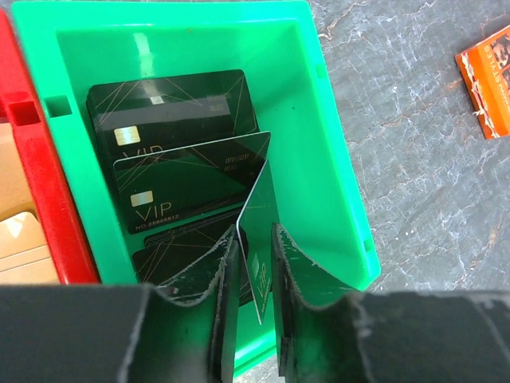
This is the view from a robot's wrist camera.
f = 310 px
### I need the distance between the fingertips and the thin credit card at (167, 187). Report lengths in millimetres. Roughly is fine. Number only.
56

